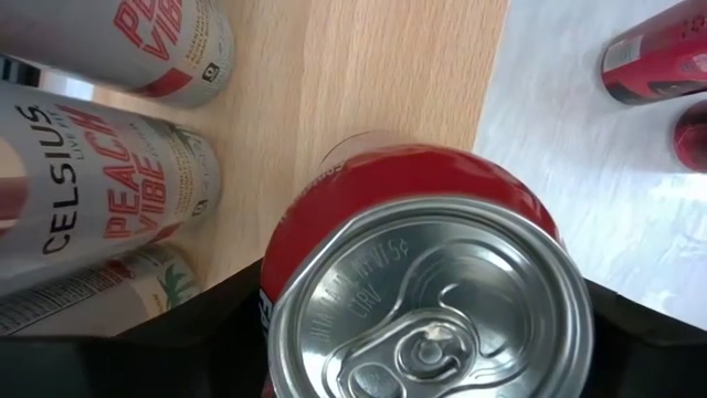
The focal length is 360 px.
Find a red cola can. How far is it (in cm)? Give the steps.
Pixel: (423, 281)
Opposite edges: (263, 265), (573, 265)
Apparent span = 573 - 263 = 310 px
True span ≈ 6.0 cm
Depth = focal length * true span / apparent span = 360 * 6.0 / 310 = 7.0 cm
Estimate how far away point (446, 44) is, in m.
0.173
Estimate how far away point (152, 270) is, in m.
0.153
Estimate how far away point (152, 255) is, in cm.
16.2
